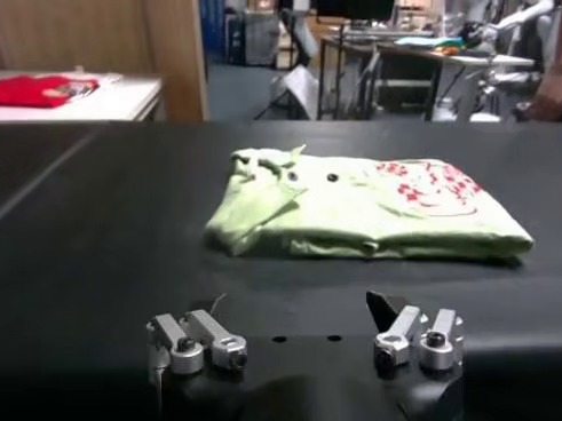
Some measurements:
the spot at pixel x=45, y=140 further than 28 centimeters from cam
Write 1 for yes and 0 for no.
1
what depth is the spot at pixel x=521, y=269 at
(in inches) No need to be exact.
That's 14 inches.
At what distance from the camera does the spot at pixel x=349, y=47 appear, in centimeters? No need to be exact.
It's roughly 236 centimeters from the lens.
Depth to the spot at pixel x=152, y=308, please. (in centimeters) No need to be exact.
30 centimeters from the camera.
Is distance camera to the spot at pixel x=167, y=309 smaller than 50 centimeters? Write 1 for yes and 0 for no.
1
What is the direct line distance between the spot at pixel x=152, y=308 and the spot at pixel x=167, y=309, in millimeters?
It's about 12 millimeters.
